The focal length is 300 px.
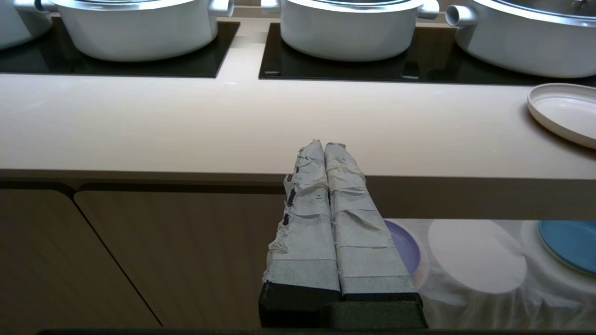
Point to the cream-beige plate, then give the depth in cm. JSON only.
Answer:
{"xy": [565, 111], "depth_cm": 52.4}

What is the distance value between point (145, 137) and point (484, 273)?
2.650ft

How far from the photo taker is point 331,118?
487 millimetres

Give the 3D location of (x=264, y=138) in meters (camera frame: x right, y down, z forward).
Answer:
(-0.050, -0.050, 0.445)

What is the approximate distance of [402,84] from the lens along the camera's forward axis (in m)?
0.580

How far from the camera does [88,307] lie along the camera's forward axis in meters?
0.652

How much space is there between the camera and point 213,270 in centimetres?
53.4

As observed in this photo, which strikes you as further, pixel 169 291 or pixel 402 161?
pixel 169 291

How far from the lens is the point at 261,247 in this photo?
0.485 meters

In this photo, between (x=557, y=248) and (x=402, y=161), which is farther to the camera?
(x=557, y=248)

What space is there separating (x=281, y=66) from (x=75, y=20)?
39.1 centimetres

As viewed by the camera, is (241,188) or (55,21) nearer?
(241,188)

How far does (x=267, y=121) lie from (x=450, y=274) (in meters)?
0.600

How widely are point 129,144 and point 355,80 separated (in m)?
0.411

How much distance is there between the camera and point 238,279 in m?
0.557

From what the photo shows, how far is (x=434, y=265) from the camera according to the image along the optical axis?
75.3 cm

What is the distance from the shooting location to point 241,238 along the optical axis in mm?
470

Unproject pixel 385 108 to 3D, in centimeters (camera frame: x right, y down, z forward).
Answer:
(14.9, -10.9, 51.5)
